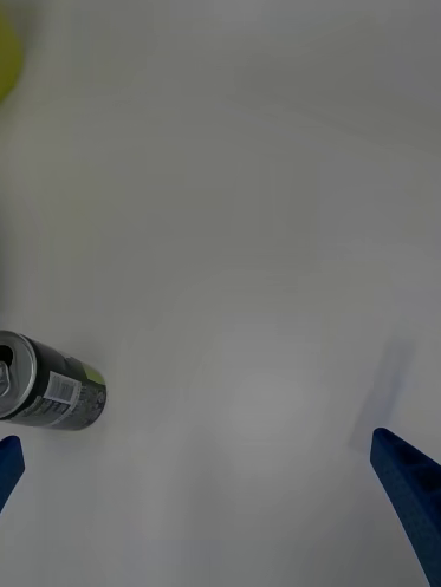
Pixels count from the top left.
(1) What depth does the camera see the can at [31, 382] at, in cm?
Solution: about 25.9 centimetres
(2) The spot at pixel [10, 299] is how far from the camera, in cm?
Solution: about 39.9 centimetres
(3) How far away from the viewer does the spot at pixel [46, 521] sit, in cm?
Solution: about 33.0 centimetres
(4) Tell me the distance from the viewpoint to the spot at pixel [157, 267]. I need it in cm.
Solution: about 38.5 centimetres
